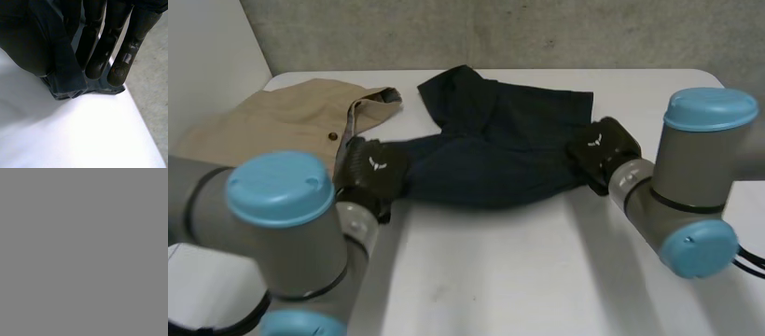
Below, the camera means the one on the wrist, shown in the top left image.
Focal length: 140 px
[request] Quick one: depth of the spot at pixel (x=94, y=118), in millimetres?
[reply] 288 millimetres
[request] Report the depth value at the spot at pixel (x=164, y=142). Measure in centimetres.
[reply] 55.9 centimetres
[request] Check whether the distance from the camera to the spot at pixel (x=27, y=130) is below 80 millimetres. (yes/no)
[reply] No
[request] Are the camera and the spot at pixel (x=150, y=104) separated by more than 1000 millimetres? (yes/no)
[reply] No
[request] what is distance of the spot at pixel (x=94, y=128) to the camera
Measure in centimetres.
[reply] 27.3 centimetres
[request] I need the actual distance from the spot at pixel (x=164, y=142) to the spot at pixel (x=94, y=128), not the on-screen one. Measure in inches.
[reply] 17.1 inches
